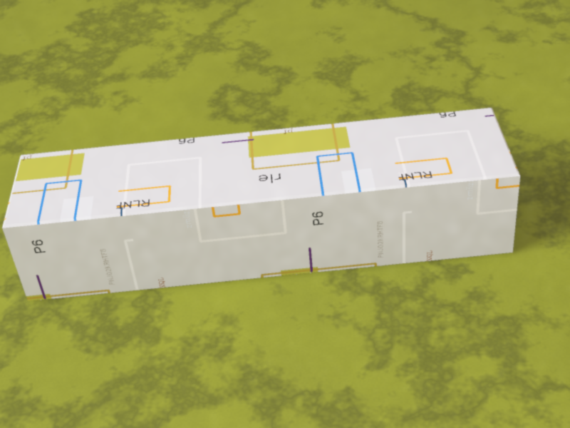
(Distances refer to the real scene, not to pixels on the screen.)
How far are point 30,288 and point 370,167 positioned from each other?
139 mm

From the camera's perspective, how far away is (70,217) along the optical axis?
0.353 meters

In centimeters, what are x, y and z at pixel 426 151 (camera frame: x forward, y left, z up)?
(36.7, -5.4, 2.4)

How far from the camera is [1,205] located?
0.427 meters

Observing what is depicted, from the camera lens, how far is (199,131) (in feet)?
1.507

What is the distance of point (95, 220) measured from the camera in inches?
13.92

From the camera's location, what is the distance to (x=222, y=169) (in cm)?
36.9

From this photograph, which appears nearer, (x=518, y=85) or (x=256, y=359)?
(x=256, y=359)

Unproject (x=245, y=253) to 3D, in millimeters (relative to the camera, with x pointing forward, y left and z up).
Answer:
(369, 15, -15)

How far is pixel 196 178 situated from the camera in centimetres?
36.6

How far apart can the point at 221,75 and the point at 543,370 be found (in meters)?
0.240

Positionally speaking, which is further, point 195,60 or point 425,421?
point 195,60

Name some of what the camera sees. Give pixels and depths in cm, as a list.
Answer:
- box [262,204]: 35.4 cm

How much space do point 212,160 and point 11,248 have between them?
82mm

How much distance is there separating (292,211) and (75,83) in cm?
19.5

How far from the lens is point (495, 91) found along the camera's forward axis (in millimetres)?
466

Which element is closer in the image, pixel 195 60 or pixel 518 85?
pixel 518 85

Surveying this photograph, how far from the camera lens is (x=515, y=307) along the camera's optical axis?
355mm
